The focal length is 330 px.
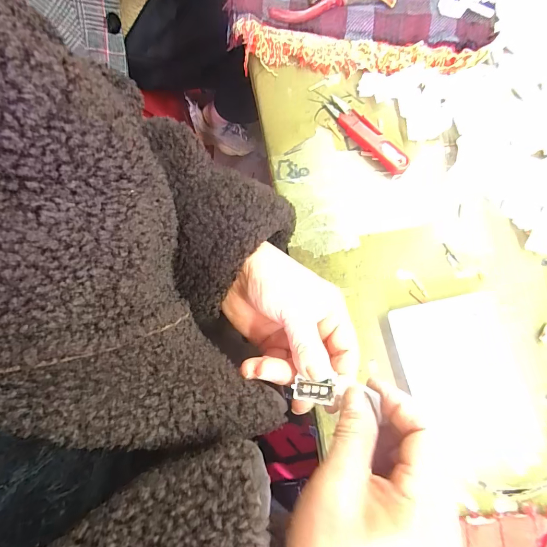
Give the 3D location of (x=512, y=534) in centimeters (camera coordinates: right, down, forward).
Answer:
(18.5, 20.2, 25.5)

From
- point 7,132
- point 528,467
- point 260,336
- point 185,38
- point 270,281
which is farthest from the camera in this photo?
point 185,38

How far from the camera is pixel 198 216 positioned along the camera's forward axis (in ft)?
0.728

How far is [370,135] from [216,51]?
1.397ft

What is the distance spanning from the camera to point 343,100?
34.7cm

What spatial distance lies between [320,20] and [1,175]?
1.190 ft

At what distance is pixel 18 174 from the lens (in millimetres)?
108

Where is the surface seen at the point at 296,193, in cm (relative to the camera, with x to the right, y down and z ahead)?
(2.2, -7.7, 31.9)

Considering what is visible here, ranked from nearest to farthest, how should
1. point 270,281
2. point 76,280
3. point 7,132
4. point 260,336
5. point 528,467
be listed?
point 7,132 → point 76,280 → point 270,281 → point 260,336 → point 528,467

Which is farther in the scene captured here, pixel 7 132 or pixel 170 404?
pixel 170 404

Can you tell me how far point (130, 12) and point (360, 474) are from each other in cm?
68.7

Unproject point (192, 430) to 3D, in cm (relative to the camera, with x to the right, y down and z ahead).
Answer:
(-4.0, 7.7, 16.1)

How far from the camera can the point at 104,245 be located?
5.59 inches

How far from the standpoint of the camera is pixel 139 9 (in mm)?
531

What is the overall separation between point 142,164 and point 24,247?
0.070 metres

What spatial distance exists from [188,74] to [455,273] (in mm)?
596

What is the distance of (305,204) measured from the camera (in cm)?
31.6

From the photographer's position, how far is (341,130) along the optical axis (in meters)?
0.334

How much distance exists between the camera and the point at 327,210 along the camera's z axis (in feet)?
1.034

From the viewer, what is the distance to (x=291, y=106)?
34.0cm

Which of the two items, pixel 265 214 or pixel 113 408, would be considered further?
pixel 265 214

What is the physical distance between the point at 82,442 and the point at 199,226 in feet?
0.441

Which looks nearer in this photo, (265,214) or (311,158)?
(265,214)
